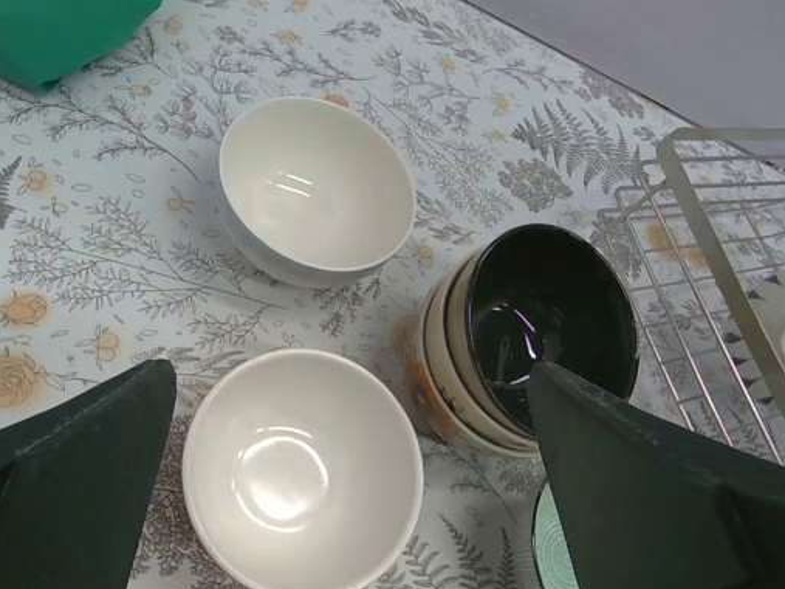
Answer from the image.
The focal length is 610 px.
Aligning the TCP with the black-inside bowl @ (548, 301) requires a shift to the right.
To be level with the rack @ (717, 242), the gripper must still advance 0.19 meters.
Depth-wise, along the approach, the black-inside bowl @ (548, 301) lies in front of the fingers by 0.14 meters.
Aligning the TCP with the rack requires a shift to the right.
Seen from the wrist camera, the white bowl @ (304, 464) is offset from the fingertips by 0.03 meters to the left.
